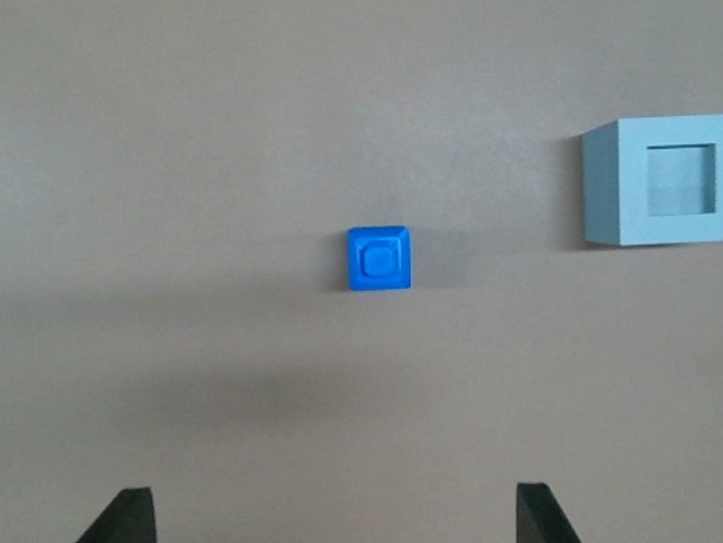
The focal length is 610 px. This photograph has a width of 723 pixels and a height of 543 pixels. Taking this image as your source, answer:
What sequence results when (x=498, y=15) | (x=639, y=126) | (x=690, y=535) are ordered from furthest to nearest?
(x=690, y=535) > (x=498, y=15) > (x=639, y=126)

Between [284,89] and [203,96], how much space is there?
67 mm

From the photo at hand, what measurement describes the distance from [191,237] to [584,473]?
0.40m

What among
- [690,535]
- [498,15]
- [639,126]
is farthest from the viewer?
[690,535]

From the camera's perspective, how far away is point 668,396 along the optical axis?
52.0 cm

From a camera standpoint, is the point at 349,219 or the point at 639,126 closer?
the point at 639,126

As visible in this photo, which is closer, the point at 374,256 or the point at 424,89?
the point at 374,256

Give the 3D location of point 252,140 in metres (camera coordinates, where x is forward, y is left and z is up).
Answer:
(0.511, 0.090, 0.109)

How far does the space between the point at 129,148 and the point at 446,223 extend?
0.894 feet

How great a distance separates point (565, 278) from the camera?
51.5 cm

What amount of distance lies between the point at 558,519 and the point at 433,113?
0.43 m

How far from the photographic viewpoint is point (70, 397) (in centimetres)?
53.3

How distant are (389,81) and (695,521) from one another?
467 millimetres

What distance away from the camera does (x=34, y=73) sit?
51.1 centimetres

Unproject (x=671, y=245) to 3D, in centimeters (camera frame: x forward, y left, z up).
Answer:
(51.0, -26.4, 2.2)

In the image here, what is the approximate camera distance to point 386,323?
0.52m

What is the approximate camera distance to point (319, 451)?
53.2cm

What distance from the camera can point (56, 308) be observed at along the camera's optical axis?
0.53 meters

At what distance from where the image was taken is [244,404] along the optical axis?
0.53m

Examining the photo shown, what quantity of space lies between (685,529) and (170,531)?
0.46 metres

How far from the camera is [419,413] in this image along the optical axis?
1.729 ft

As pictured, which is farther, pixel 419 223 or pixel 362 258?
pixel 419 223

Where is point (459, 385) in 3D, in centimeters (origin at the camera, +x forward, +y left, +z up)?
(52.4, -8.4, -9.8)
